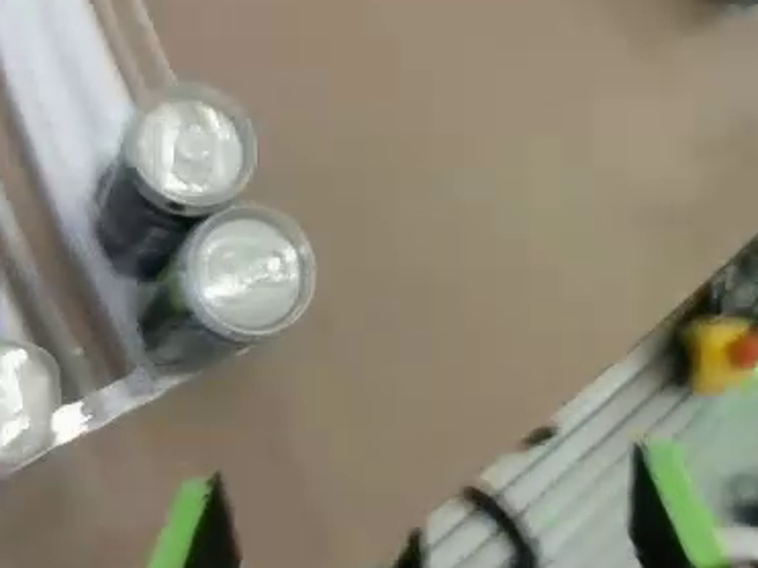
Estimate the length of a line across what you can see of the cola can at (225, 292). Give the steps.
Physical span ~ 5.1 cm
Edge pixels: (198, 228), (248, 346)
Span in pixels = sqrt((248 - 198)**2 + (346 - 228)**2) = 128 px
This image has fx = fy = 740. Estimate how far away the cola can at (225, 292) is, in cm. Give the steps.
Distance = focal length * physical span / span in pixels = 740 * 5.1 / 128 = 29.5 cm
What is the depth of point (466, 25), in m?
0.592
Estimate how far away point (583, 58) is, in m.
0.658
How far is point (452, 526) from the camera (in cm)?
62.4
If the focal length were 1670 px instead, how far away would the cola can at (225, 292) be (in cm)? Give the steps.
Distance = focal length * physical span / span in pixels = 1670 * 5.1 / 128 = 66.5 cm
